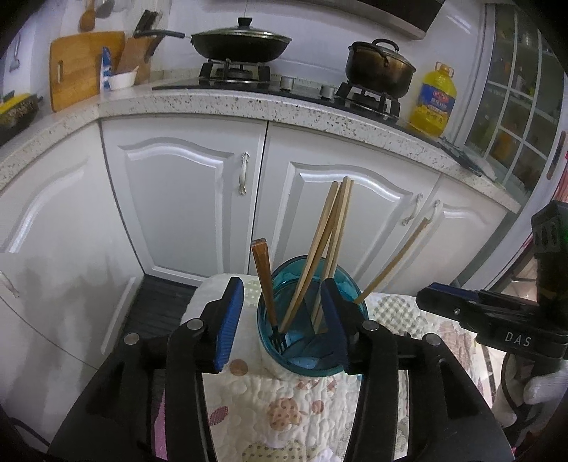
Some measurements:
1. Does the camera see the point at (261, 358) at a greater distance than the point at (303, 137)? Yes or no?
no
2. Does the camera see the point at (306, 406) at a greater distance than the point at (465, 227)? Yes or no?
no
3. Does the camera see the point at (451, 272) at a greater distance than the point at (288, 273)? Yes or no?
yes
